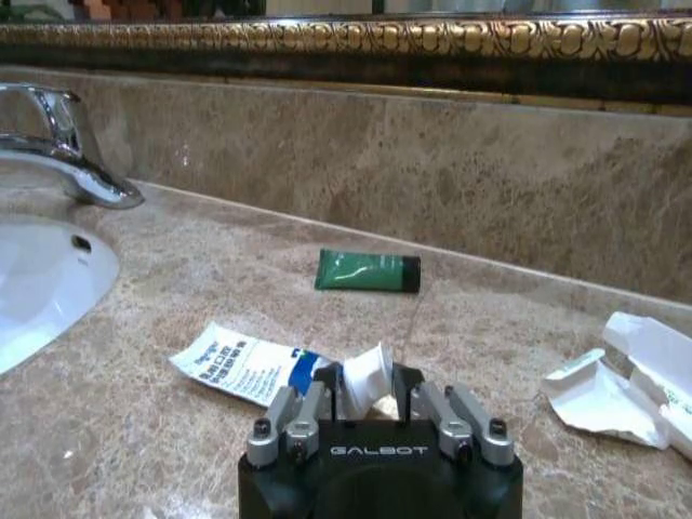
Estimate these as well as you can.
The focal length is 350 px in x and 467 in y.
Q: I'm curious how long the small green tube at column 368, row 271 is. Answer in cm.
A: 9.9cm
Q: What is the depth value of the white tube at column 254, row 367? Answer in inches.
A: 10.0in
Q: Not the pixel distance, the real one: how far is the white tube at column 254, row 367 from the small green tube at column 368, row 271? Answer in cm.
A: 13.0cm
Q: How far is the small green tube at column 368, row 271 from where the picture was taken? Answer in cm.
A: 33.6cm
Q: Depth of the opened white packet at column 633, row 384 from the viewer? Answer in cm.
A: 23.5cm
